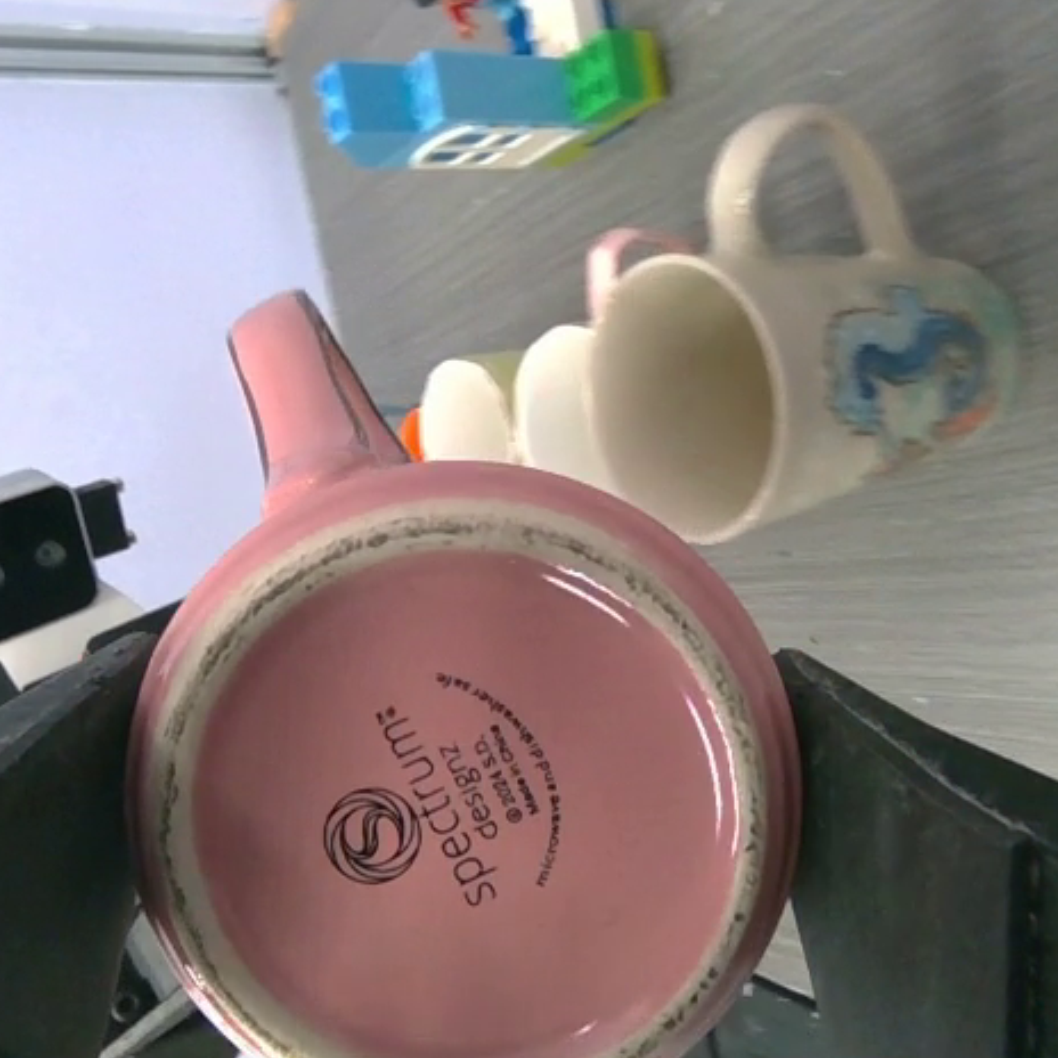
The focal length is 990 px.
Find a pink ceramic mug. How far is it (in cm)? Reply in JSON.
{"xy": [466, 787], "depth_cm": 11.5}
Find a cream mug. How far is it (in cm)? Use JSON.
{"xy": [790, 368], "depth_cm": 28.0}
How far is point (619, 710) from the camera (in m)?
0.114
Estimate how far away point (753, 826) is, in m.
0.113
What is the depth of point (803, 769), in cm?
11.7
